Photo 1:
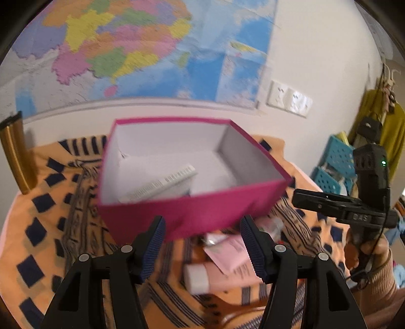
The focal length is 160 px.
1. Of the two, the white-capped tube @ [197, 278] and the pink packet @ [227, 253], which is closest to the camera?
white-capped tube
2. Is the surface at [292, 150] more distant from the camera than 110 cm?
nope
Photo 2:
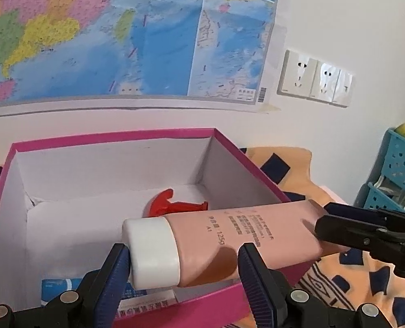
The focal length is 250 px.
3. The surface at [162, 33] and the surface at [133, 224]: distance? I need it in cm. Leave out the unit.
28.6
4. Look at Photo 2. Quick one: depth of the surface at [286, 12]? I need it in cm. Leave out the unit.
36.1
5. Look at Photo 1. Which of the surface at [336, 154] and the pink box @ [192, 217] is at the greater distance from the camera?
surface at [336, 154]
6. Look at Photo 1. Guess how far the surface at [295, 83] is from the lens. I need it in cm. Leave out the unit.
40.2
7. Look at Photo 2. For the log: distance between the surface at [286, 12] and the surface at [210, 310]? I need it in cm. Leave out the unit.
44.7
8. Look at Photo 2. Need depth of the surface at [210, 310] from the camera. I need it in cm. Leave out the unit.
16.7
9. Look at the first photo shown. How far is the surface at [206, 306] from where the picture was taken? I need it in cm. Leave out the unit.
15.2
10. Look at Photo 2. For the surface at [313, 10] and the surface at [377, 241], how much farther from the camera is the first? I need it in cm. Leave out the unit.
25.4
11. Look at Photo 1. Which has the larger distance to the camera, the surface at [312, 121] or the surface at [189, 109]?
surface at [312, 121]
